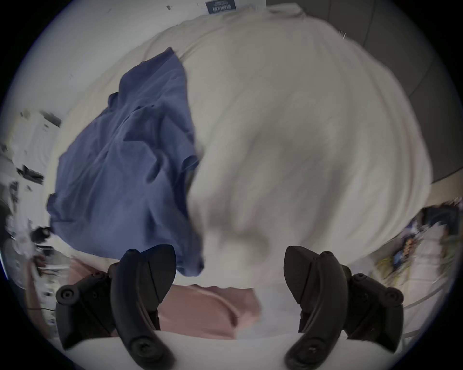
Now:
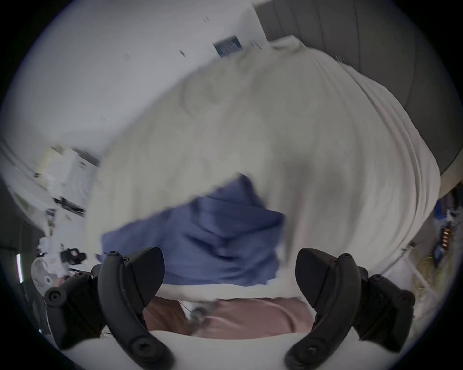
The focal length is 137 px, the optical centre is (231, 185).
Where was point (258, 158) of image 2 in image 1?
[201, 103]
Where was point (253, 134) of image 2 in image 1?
[205, 75]
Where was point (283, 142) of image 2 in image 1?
[242, 88]
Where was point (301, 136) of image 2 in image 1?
[270, 85]
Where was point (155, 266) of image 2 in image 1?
on the gripper
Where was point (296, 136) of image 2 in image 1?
[262, 84]
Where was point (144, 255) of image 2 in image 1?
on the gripper
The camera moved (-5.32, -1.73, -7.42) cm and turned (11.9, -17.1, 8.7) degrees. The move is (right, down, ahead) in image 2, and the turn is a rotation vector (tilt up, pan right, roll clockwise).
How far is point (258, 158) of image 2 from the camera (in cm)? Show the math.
Match in image 1: (201, 103)
Lens distortion: too large to triangulate
Estimated depth: about 25.2 cm
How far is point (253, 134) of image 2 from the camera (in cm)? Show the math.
Match in image 1: (205, 75)
Lens distortion: too large to triangulate
Estimated depth: about 27.5 cm
